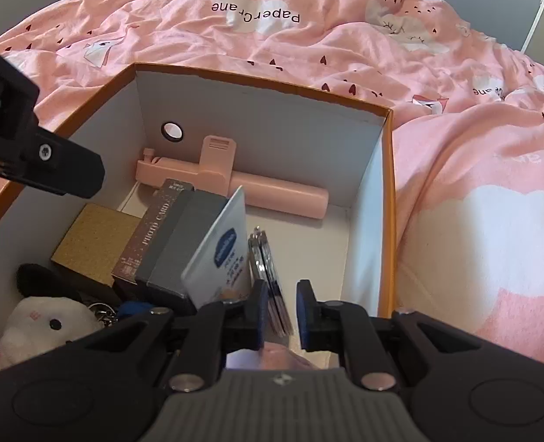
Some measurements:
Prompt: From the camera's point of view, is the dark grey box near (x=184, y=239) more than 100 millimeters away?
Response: yes

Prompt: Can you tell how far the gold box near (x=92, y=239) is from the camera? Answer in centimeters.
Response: roughly 20.8 centimeters

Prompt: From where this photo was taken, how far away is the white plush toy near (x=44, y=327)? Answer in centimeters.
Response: roughly 14.4 centimeters

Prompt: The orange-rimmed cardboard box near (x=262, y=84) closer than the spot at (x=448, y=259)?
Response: no

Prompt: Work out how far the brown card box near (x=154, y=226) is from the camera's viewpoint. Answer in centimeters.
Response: roughly 20.7 centimeters

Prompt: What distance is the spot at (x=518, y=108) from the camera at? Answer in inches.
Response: roughly 13.6 inches

